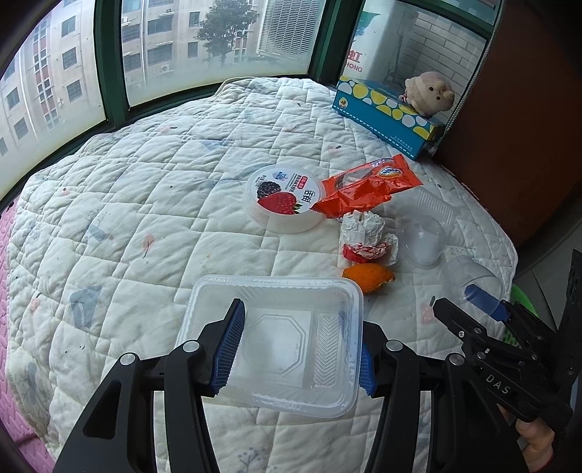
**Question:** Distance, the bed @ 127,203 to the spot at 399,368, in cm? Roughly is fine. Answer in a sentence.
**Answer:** As the crow flies, the bed @ 127,203 to the spot at 399,368 is 29 centimeters.

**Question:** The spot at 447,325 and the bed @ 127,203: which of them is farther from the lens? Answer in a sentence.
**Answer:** Between the bed @ 127,203 and the spot at 447,325, the one that lies farther from the camera is the bed @ 127,203.

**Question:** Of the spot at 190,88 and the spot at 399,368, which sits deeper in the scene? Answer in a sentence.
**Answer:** Of the spot at 190,88 and the spot at 399,368, the one with the larger depth is the spot at 190,88.

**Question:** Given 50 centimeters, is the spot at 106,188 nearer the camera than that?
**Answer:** yes

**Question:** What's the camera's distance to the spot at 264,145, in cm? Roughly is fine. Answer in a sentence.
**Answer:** The camera sees the spot at 264,145 at a depth of 31 centimeters.

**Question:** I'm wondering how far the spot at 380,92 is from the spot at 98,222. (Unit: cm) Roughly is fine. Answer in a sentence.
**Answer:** The segment joining the spot at 98,222 and the spot at 380,92 has a length of 51 centimeters.

